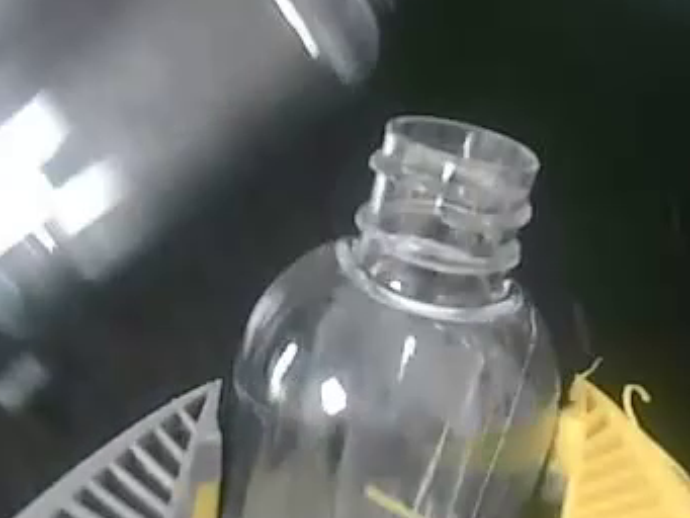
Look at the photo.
the surface at (154, 298) distance from viewpoint = 8.3 in
the surface at (7, 191) camera distance = 8.4 in
farther from viewpoint the surface at (191, 98) vs the surface at (114, 470) = the surface at (191, 98)
farther item, the surface at (187, 229) vs the surface at (377, 349) = the surface at (187, 229)
camera range to the surface at (61, 417) = 8.5 in
